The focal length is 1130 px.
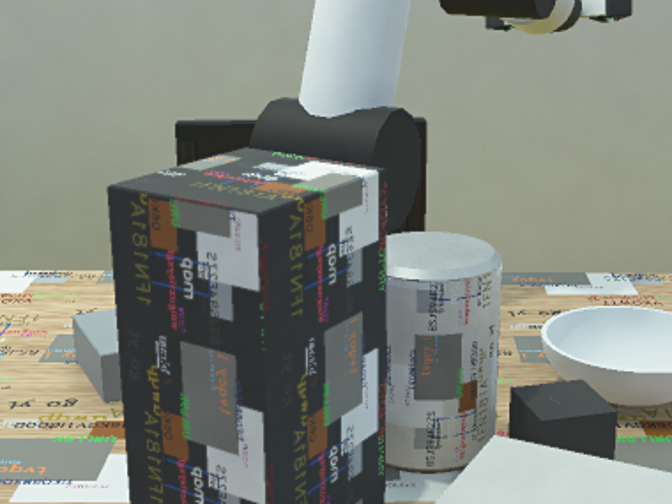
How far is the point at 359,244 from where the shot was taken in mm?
410

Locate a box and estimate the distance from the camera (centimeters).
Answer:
(252,400), 38.0 centimeters

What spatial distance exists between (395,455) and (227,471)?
0.634 ft

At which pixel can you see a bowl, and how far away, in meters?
[633,349], 0.704 meters

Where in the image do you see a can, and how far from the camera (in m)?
(441,349), 0.552 m

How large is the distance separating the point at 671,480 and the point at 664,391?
160mm

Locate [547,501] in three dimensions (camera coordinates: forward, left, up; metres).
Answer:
(0.451, -0.085, -0.101)

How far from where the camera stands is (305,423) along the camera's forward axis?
39.9 cm

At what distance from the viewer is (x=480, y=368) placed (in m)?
0.56

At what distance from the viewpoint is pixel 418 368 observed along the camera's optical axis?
0.56 meters

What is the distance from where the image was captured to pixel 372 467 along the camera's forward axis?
1.458 ft

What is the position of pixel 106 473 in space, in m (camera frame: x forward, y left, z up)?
(0.584, 0.116, -0.113)

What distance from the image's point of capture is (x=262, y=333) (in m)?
0.37

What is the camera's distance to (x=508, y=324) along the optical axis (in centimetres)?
77.9

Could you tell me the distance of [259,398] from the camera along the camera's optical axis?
378mm
